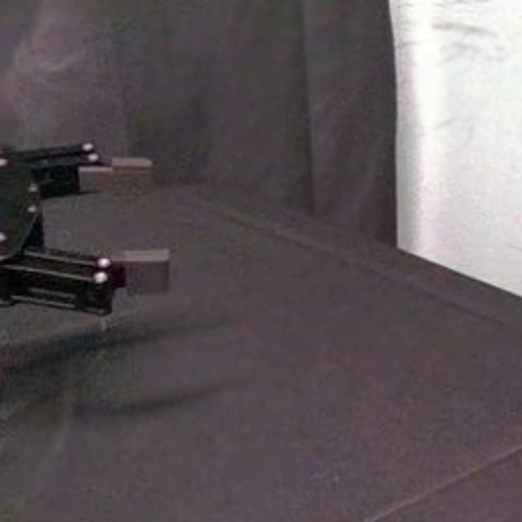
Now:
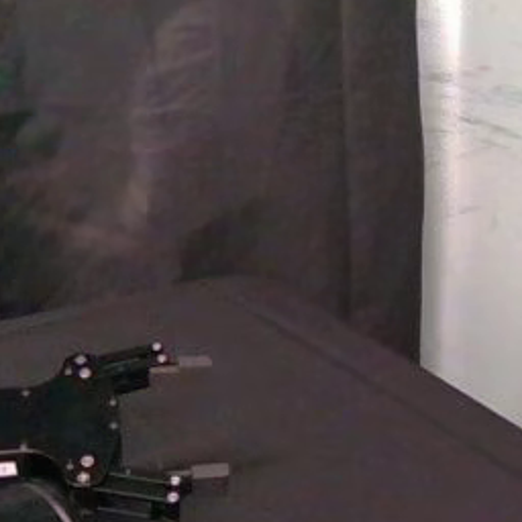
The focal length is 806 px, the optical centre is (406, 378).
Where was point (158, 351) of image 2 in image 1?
[88, 151]
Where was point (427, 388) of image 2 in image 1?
[402, 262]
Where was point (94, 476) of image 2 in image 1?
[5, 251]
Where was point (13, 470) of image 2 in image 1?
out of view
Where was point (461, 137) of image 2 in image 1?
[433, 46]
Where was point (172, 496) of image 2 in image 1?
[99, 276]
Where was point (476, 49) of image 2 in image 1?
out of view
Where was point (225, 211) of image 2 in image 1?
[182, 111]
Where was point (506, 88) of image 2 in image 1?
out of view
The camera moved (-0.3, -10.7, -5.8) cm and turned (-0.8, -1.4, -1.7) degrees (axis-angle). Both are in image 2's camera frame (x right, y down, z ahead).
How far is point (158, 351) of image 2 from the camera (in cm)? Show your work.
Match in image 1: (88, 151)
Lens distortion: small
Without the rotation = (88, 151) rotated by (0.8, 1.4, 1.7) degrees = (116, 132)
Shift in y = 132 − 351 = -219 px
Pixels from centre = 132 − 378 = -246 px
Depth = (focal length × move down − pixels from centre × move ahead) / shift = (806 × (-10.7) − (-246) × (-5.8)) / (-219) = (-8624.2 − 1426.8) / (-219) = -10051 / (-219) = 45.9 cm
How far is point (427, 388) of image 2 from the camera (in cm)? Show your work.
Match in image 1: (402, 262)
Lens distortion: small
Without the rotation = (402, 262) rotated by (0.8, 1.4, 1.7) degrees = (425, 251)
Shift in y = 251 − 388 = -137 px
Pixels from centre = 251 − 378 = -127 px
Depth = (focal length × move down − pixels from centre × move ahead) / shift = (806 × (-10.7) − (-127) × (-5.8)) / (-137) = (-8624.2 − 736.6) / (-137) = -9360.8 / (-137) = 68.3 cm
